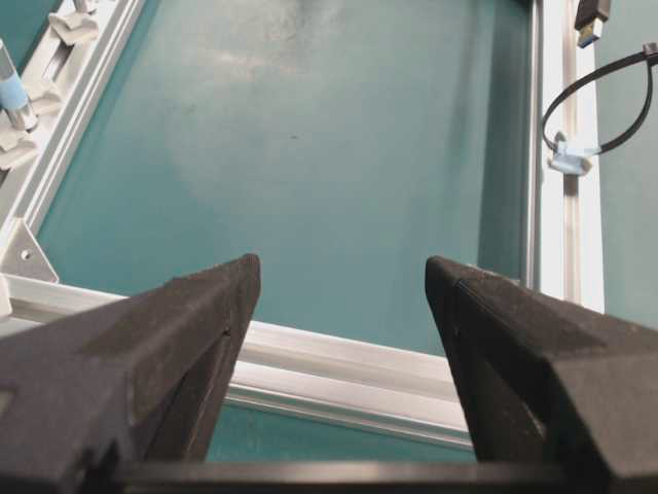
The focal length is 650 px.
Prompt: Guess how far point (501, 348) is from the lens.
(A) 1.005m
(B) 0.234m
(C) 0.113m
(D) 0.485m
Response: C

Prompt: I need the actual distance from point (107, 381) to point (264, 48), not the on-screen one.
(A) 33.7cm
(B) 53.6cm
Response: A

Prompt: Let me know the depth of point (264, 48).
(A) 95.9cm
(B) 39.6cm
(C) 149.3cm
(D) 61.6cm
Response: B

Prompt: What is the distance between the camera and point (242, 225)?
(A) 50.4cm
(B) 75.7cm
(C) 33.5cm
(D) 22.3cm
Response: C

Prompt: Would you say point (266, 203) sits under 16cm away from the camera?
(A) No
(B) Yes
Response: A

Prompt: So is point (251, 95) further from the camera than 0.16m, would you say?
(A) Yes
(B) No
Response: A

